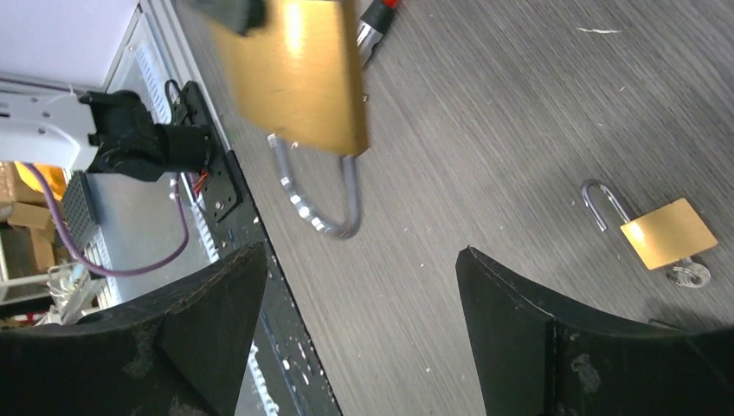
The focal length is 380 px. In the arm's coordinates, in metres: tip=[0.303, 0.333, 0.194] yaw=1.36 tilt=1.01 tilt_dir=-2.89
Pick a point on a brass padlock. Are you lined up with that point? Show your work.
Brass padlock: pixel (668, 234)
Going straight down, the gripper lands at: (494, 227)
Error right in the picture ≈ 0.107 m
Error up in the picture ≈ 0.001 m
Picture right, in the arm's axes = (cos(yaw), sin(yaw)) = (cos(1.36), sin(1.36)) = (0.209, 0.978)
Picture up, in the arm's axes = (-sin(yaw), cos(yaw)) = (-0.978, 0.209)
Move = error right × picture right + error up × picture up = 0.107 × (0.209, 0.978) + 0.001 × (-0.978, 0.209) = (0.021, 0.105) m
Goal = tip + move = (0.303, 0.333) + (0.021, 0.105) = (0.324, 0.438) m
Length of the move = √(0.021² + 0.105²) = 0.107 m
Lined up (within 0.02 m)? 0.107 ≥ 0.02, so no
